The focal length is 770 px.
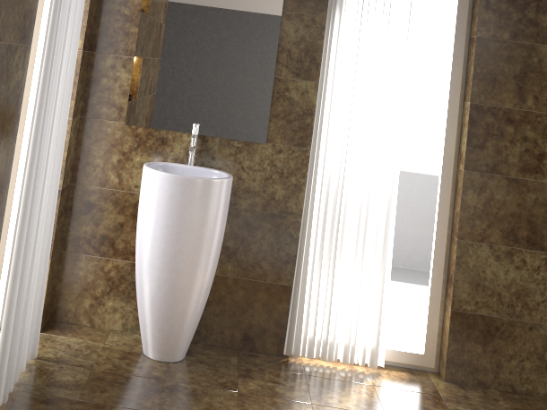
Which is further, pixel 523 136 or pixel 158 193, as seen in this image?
pixel 523 136

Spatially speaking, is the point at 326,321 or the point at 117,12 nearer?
the point at 117,12

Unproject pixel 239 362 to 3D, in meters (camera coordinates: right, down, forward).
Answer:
(-0.18, 0.75, 4.27)

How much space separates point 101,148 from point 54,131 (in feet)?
2.50

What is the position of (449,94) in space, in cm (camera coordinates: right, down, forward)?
(97, -60, 436)

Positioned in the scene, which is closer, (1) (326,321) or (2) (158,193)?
(2) (158,193)

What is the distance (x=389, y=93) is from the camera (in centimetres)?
421

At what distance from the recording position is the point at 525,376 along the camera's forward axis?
4.51 metres

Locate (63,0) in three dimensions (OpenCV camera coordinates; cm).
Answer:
(-89, -84, 316)

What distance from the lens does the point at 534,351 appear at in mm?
4491

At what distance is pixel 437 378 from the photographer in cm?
453

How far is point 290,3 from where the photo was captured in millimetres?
4137

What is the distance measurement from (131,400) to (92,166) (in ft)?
4.00

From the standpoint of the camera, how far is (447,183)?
4.44 meters

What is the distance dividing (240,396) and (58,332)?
3.34 feet

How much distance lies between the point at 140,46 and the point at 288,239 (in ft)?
4.24

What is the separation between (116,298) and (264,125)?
1198 millimetres

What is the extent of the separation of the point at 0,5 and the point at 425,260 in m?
5.18

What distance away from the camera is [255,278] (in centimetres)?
437

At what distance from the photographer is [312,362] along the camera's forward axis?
14.6ft

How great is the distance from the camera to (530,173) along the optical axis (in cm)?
434
